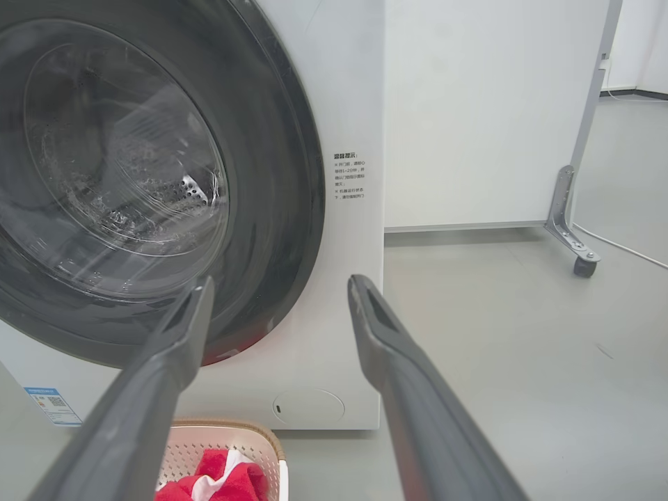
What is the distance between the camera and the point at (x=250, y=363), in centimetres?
46.7 cm
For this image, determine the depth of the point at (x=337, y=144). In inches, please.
13.3 in
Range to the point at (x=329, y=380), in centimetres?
49.1 cm
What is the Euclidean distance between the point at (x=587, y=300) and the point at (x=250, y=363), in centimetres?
83.8 cm
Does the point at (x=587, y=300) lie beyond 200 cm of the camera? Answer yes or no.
no
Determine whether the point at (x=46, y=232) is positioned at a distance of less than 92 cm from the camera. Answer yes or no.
yes
